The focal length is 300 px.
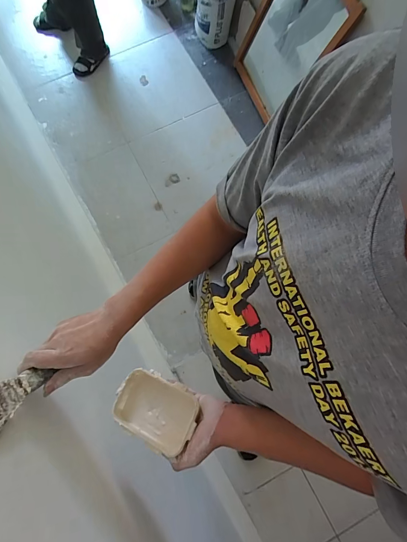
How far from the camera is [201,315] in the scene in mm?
506

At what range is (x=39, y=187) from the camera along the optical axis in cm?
163.3

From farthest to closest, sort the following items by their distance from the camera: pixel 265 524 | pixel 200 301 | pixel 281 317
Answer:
1. pixel 265 524
2. pixel 200 301
3. pixel 281 317

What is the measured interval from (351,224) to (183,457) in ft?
1.45

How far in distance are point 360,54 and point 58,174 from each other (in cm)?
172.6

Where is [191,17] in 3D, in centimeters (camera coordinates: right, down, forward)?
(-7.2, -154.7, 176.0)

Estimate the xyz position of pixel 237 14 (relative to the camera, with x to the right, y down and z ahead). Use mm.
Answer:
(171, -1298, 1474)

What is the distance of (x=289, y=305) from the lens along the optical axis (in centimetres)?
27.7

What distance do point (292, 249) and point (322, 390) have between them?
11.7cm

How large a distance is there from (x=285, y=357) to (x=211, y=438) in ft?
0.88

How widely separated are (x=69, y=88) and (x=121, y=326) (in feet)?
6.15

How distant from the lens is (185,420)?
0.54 meters

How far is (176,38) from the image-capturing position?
1.76m

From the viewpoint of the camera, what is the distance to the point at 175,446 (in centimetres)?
51.1

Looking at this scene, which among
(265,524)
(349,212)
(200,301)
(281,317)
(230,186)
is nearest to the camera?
(349,212)

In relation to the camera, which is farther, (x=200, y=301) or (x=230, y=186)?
(x=200, y=301)

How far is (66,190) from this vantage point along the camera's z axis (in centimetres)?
162.7

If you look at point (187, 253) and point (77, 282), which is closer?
point (187, 253)

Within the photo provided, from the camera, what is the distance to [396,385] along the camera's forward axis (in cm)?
21.2

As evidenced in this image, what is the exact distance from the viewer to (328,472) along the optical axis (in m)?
0.43

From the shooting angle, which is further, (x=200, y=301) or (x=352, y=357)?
(x=200, y=301)

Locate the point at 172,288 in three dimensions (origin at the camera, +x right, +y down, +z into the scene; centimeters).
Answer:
(-5.0, 2.8, 48.5)

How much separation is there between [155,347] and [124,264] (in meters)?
0.45
